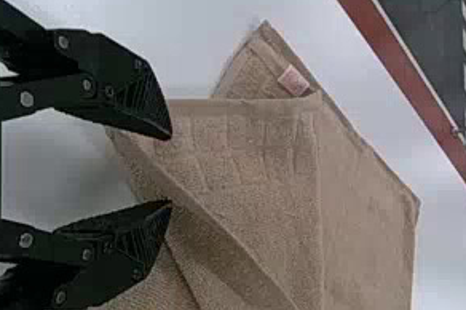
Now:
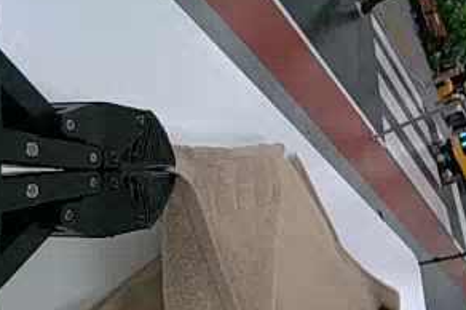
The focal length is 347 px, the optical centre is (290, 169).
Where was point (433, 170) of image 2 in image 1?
out of view
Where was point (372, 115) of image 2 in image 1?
[454, 110]
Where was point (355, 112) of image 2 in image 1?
[436, 105]
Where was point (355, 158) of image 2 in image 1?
hidden
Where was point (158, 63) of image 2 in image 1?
[310, 31]
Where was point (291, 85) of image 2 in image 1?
hidden
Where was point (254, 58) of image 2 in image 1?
hidden
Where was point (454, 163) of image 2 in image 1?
out of view
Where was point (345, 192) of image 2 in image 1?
[452, 174]
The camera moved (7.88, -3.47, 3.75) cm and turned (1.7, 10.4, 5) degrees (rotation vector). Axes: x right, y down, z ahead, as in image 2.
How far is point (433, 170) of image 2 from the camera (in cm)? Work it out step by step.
Same point in image 1: out of view, so can't triangulate
Depth ≈ 555.5 cm
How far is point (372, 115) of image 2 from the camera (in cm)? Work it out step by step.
Same point in image 1: (454, 110)
Lens distortion: small
Corrected for the turn = (454, 110) rotated by (-1.7, -10.4, -5) degrees = (377, 113)
Shift in x = 377 - 372 = 5 px, too small to triangulate
Depth ≈ 402.4 cm
